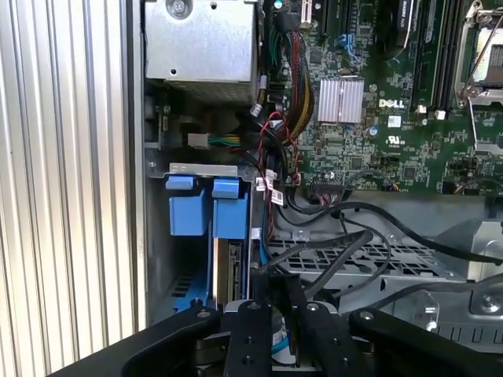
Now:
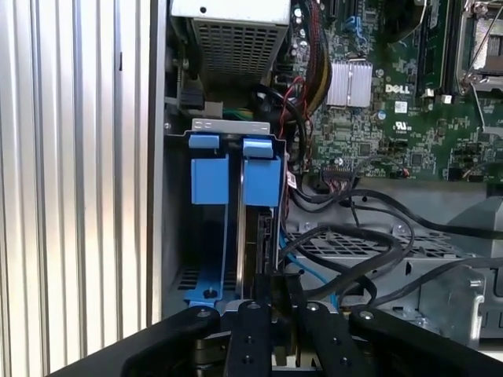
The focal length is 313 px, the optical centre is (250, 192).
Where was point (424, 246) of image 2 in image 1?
[406, 260]
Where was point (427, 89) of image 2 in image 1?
[420, 106]
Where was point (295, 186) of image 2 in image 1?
[281, 203]
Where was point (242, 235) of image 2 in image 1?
[216, 259]
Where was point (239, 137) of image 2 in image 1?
[212, 177]
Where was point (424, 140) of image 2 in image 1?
[418, 154]
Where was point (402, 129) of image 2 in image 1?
[395, 143]
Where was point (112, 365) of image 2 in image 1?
on the gripper
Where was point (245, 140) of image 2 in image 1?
[216, 181]
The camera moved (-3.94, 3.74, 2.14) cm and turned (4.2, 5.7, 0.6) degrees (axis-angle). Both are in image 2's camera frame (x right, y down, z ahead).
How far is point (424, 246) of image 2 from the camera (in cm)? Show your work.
Same point in image 1: (406, 260)
Lens distortion: small
Without the rotation = (406, 260) rotated by (-4.2, -5.7, -0.6) degrees = (372, 280)
Disparity in x = 372 - 424 = -52 px
Pixels from centre = 372 - 250 = 122 px
Depth = (focal length * move right - pixels from centre * move ahead) / disparity = (313 * (-3.94) - 122 * 2.14) / (-52) = (-1233.22 - 261.08) / (-52) = -1494.3 / (-52) = 28.7 cm
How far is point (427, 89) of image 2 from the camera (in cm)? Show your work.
Same point in image 1: (420, 106)
Lens distortion: small
Without the rotation = (420, 106) rotated by (-4.2, -5.7, -0.6) degrees = (378, 132)
Disparity in x = 378 - 427 = -49 px
Pixels from centre = 378 - 250 = 128 px
Depth = (focal length * move right - pixels from centre * move ahead) / disparity = (313 * (-3.94) - 128 * 2.14) / (-49) = (-1233.22 - 273.92) / (-49) = -1507.14 / (-49) = 30.8 cm
